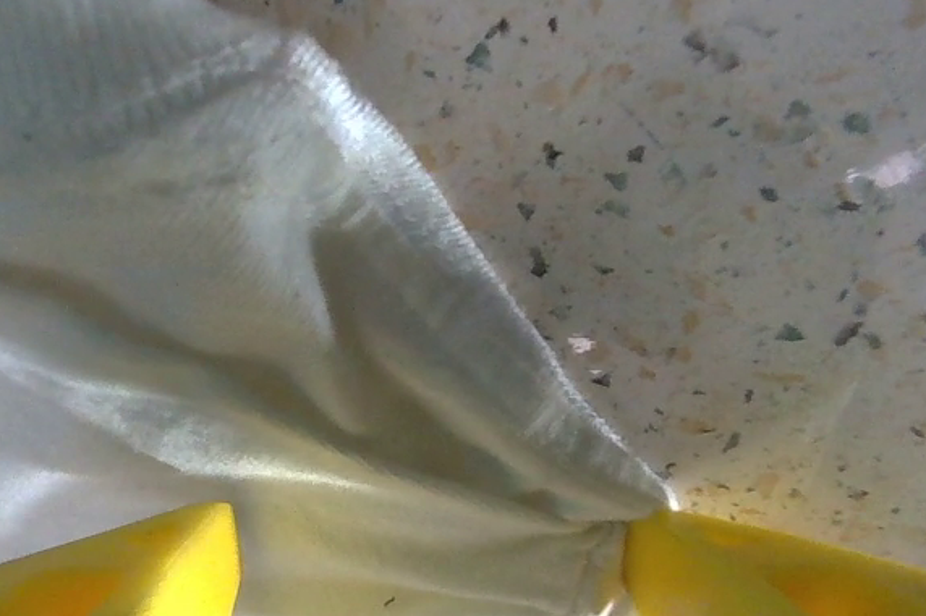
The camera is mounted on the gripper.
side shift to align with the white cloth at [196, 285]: Left by 3.0 cm.
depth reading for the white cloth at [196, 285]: 7.8 cm.
